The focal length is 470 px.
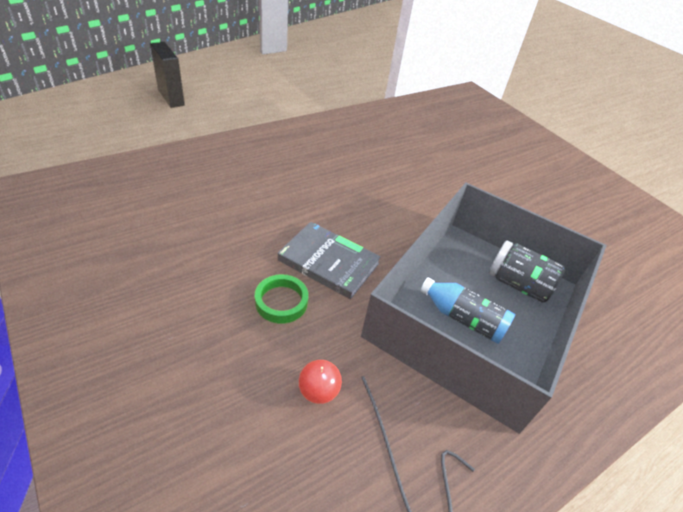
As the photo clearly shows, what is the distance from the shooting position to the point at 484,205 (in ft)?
3.287

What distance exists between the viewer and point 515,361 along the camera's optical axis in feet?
2.731

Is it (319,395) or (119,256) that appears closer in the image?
(319,395)

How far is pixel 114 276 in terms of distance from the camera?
34.29 inches

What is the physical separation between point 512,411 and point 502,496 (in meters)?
0.120

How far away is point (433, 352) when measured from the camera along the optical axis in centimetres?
74.6

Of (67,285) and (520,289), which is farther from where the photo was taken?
(520,289)

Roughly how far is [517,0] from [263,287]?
6.984ft

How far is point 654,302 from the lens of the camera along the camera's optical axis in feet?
3.214

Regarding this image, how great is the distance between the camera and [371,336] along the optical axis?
0.816m

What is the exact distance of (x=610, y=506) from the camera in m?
1.330

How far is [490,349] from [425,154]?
62.9cm

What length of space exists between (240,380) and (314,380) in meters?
0.133

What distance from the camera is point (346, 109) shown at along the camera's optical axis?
4.649ft

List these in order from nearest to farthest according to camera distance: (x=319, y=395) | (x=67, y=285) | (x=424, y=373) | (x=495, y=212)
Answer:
(x=319, y=395) → (x=424, y=373) → (x=67, y=285) → (x=495, y=212)

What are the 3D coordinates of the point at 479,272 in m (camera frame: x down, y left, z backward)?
(0.034, -0.291, -0.981)

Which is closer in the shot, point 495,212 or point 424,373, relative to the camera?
point 424,373

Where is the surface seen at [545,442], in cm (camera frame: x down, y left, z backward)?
(29.4, -32.1, -73.4)

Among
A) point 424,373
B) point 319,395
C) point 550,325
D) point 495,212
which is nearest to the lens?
point 319,395

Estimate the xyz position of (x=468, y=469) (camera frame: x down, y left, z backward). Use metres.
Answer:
(0.316, -0.188, -0.692)

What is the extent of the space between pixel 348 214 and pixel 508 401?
53.6cm

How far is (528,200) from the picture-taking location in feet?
3.893

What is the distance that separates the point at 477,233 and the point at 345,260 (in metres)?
0.326
